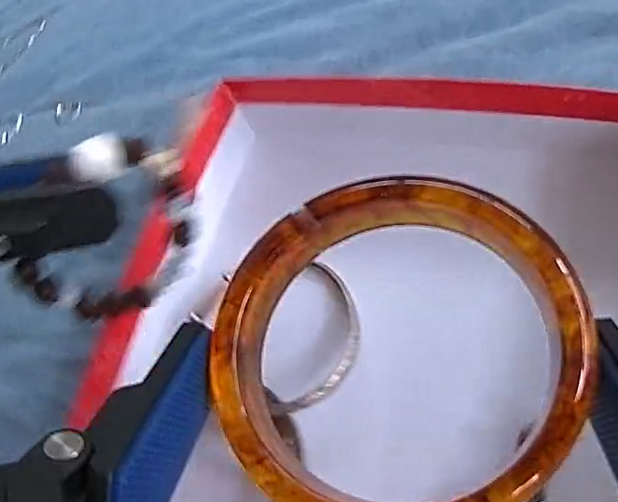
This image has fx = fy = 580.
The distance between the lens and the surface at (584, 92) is 18.5 centimetres.
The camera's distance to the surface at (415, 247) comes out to 22.4 centimetres.
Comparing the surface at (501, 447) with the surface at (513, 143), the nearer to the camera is the surface at (501, 447).
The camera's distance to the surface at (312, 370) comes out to 21.6 centimetres.
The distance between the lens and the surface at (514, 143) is 22.1 centimetres.
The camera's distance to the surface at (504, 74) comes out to 25.2 centimetres.
